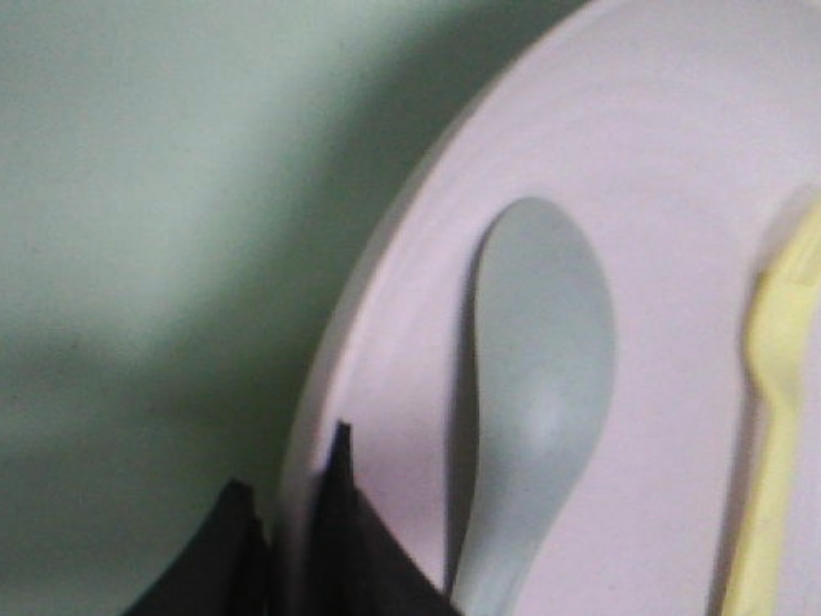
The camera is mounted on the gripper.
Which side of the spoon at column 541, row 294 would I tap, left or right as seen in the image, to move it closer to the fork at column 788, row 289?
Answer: Left.
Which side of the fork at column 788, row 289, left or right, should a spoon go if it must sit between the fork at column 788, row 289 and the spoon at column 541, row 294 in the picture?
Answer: Left.
